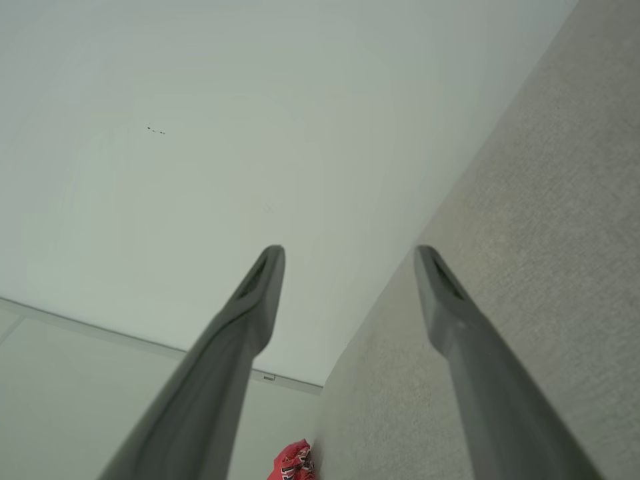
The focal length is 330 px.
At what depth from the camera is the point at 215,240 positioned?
81.6cm

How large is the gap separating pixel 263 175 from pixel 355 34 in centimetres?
31.3

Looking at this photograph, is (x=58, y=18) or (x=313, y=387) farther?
(x=313, y=387)

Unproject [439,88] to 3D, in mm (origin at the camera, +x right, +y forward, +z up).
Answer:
(199, 524, 255)

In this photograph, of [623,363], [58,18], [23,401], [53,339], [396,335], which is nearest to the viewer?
[623,363]

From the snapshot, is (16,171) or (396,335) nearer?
(396,335)

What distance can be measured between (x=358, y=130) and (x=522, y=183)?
1.217ft

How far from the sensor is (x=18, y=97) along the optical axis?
2.206 ft

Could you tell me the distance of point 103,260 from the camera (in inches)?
36.57

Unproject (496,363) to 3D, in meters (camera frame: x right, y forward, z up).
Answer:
(0.036, 0.064, -0.026)

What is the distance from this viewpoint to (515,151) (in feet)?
0.991

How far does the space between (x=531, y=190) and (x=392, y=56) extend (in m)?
0.364

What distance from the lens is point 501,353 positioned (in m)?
0.066

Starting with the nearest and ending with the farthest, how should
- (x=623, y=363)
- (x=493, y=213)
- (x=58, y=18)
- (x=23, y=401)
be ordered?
(x=623, y=363) → (x=493, y=213) → (x=58, y=18) → (x=23, y=401)

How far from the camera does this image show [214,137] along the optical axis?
652 mm

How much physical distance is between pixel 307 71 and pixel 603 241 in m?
0.505

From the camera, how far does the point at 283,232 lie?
2.507ft

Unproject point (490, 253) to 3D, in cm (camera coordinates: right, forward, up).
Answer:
(15.2, 27.9, -1.2)

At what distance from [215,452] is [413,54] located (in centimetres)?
57.9

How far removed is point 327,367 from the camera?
1.084 metres

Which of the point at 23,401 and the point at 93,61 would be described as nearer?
the point at 93,61

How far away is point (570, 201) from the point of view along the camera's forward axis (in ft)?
0.690

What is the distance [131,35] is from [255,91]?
22.8 centimetres
